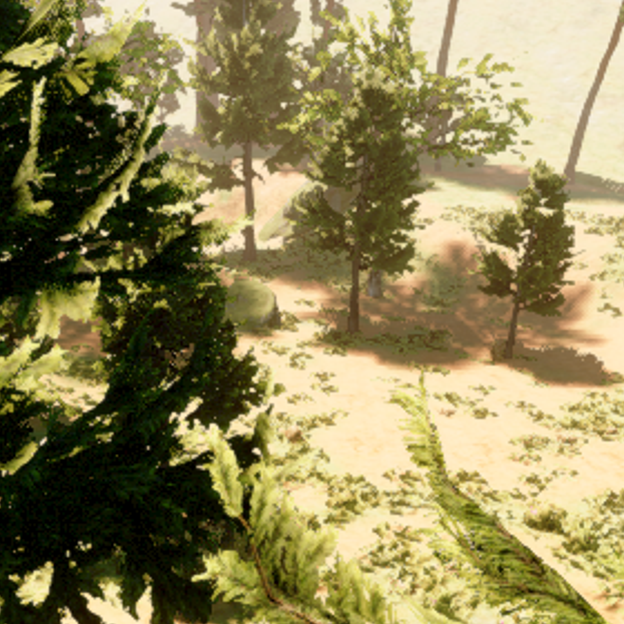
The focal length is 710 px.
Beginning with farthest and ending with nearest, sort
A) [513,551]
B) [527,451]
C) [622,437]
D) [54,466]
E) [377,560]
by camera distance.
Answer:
[622,437], [527,451], [377,560], [54,466], [513,551]

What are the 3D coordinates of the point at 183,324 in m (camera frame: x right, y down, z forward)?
(-2.07, 0.25, 11.45)

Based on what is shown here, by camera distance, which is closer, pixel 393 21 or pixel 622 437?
pixel 622 437

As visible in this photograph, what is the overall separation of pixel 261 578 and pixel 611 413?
62.3 ft

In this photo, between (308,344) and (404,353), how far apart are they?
3.25 metres

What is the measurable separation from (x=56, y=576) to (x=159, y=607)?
0.59 metres

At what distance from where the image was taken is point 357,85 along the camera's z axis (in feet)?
79.1

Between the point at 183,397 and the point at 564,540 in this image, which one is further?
the point at 564,540

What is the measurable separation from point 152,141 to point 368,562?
9685 millimetres

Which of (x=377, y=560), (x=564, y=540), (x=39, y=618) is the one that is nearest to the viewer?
(x=39, y=618)

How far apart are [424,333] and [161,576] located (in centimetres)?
2381

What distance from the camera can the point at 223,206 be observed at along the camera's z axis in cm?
4422

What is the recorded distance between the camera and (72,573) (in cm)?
338

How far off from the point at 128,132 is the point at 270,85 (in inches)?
1397

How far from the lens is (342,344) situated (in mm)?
24253

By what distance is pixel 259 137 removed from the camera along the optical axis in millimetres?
33359

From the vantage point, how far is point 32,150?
2.93 m

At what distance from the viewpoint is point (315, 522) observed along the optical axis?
492 inches

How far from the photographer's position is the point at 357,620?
8.75ft

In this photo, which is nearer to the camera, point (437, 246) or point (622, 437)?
point (622, 437)

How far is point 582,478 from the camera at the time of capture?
1532 centimetres

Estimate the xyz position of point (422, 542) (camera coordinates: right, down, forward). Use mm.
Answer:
(1926, 4083, 12167)

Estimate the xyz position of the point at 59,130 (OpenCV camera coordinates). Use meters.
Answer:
(-1.18, -0.82, 3.40)
